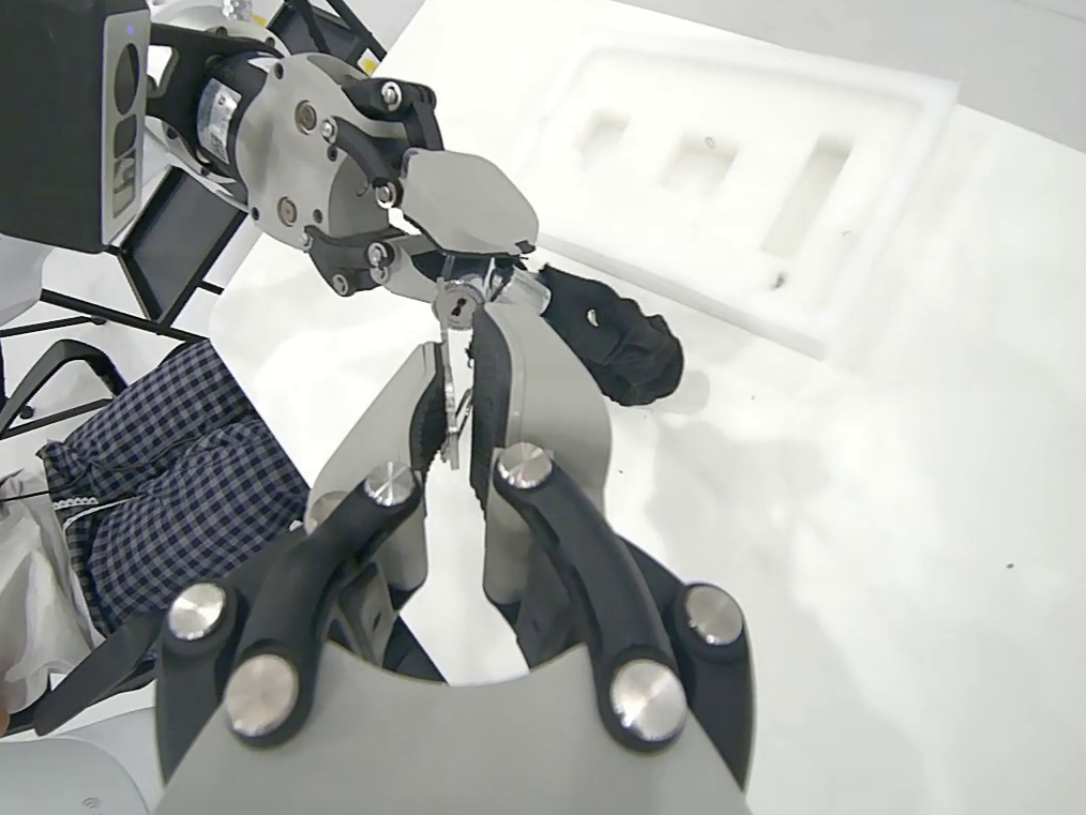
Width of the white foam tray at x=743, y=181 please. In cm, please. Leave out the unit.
21.6
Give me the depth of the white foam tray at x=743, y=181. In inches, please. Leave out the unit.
15.1
